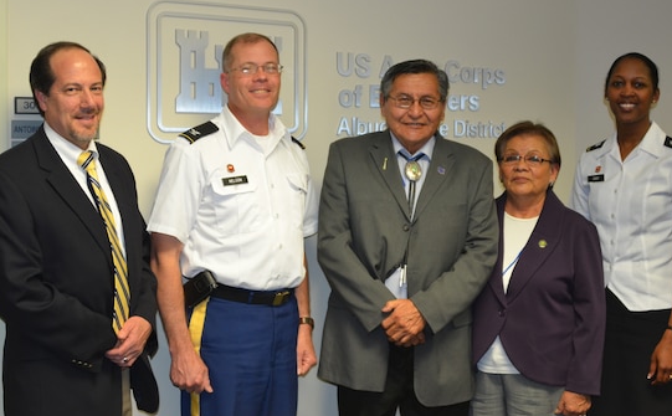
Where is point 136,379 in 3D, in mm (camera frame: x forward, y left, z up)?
(2511, 667, -571)

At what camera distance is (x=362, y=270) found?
2639 mm

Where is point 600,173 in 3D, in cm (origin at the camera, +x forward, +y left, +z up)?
(324, -115, 15)

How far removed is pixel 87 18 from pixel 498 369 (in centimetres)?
209

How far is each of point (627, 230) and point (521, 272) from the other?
2.28 feet

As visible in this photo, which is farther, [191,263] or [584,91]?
[584,91]

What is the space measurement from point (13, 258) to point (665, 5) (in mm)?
3543

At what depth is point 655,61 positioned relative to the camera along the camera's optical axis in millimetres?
4035

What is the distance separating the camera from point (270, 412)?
108 inches

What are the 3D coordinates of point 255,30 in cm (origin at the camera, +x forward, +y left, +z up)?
(331, 36, 78)

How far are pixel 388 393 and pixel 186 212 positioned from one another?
0.97 m

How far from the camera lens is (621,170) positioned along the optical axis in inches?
125

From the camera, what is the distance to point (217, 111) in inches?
129

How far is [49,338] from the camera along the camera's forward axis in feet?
7.01

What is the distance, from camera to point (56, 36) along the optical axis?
9.72 feet

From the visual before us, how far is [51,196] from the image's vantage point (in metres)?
2.22

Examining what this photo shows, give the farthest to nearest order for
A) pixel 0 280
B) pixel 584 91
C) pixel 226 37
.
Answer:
1. pixel 584 91
2. pixel 226 37
3. pixel 0 280

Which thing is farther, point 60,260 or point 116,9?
point 116,9

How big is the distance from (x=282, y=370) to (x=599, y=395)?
121 centimetres

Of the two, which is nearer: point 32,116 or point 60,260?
point 60,260

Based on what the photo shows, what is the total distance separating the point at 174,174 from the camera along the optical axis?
8.65 feet

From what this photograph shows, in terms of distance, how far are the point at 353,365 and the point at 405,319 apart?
264 mm

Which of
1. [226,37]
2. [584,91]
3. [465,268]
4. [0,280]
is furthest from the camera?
[584,91]
